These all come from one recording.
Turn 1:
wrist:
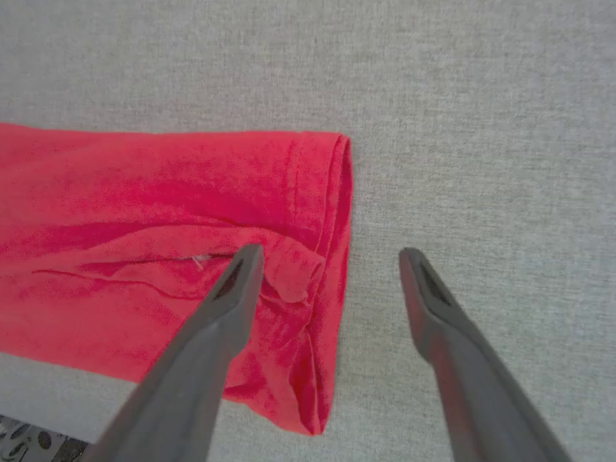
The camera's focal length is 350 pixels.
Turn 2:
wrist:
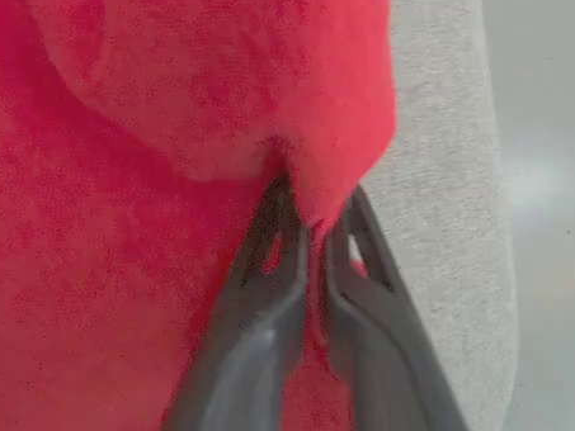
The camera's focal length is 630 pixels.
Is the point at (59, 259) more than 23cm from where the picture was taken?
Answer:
No
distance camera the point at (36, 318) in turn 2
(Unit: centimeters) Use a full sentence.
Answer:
The estimated depth of the point at (36, 318) in turn 2 from the camera is 12.3cm.
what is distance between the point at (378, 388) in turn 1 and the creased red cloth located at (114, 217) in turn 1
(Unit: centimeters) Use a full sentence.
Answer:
The point at (378, 388) in turn 1 and the creased red cloth located at (114, 217) in turn 1 are 14.3cm apart.
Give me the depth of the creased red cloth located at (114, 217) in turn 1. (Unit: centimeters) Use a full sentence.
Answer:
The estimated depth of the creased red cloth located at (114, 217) in turn 1 from the camera is 16.2cm.
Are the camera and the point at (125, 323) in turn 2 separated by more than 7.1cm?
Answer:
Yes
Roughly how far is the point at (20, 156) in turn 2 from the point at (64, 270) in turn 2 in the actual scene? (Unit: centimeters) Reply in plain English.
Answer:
Straight-line distance, the point at (20, 156) in turn 2 to the point at (64, 270) in turn 2: 2.3cm.
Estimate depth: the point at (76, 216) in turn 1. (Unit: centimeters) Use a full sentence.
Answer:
The estimated depth of the point at (76, 216) in turn 1 from the camera is 16.5cm.
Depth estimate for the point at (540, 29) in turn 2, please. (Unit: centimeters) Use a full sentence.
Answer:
The depth of the point at (540, 29) in turn 2 is 80.6cm.
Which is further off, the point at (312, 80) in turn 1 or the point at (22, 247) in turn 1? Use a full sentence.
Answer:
Of the point at (312, 80) in turn 1 and the point at (22, 247) in turn 1, the more distant from the viewpoint is the point at (22, 247) in turn 1.
